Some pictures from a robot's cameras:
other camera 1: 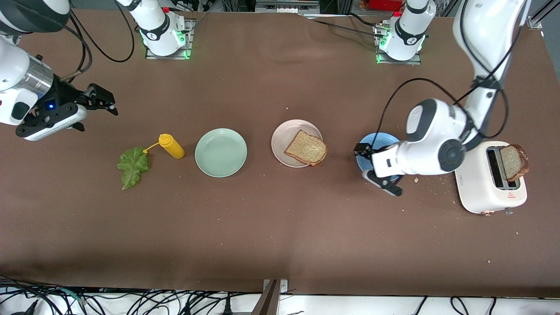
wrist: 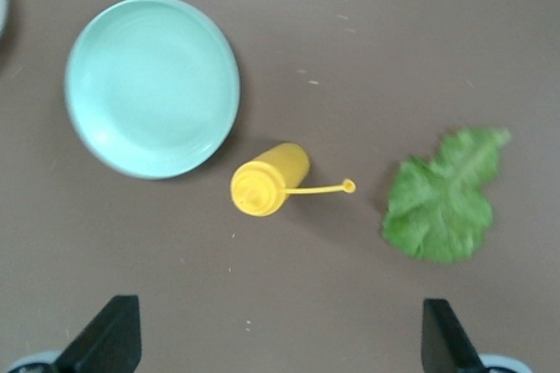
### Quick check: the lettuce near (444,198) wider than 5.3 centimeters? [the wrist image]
Yes

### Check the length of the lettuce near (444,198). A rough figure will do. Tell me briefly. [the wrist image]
14 centimeters or so.

